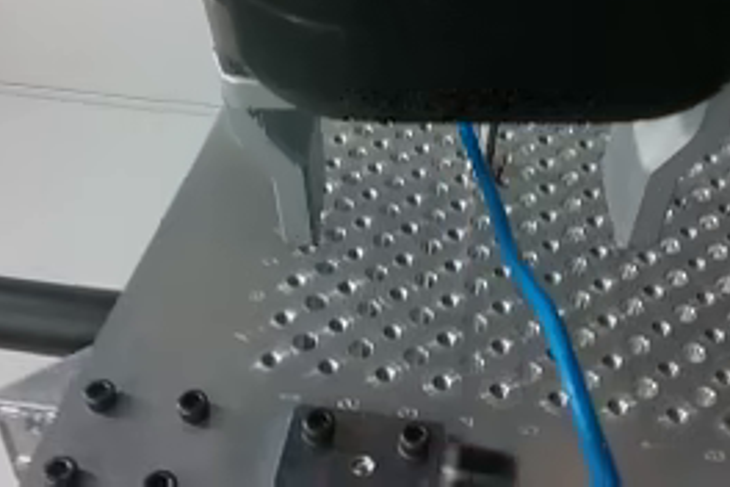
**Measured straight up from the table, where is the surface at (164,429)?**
0.0cm

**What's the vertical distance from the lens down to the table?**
23.1cm

